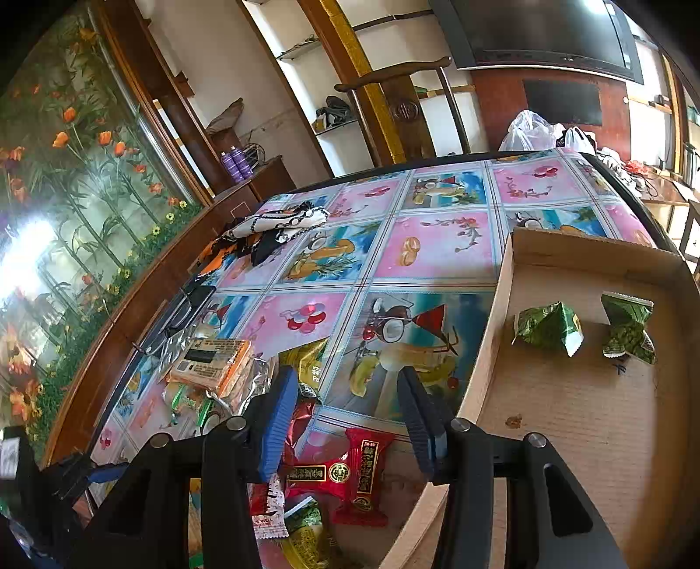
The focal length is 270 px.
how much farther is the point at (x=332, y=213) compared to the shallow cardboard tray near (x=494, y=332)
Answer:
29.6 centimetres
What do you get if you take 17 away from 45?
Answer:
Taking 17 away from 45 leaves 28.
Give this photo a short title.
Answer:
Gripper Over a Colorful Tablecloth
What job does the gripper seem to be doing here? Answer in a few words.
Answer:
Sorting small wrapped packets
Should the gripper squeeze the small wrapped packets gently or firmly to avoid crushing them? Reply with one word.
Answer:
Gently
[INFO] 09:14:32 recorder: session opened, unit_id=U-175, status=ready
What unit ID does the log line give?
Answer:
The log line gives the unit ID as U-175.
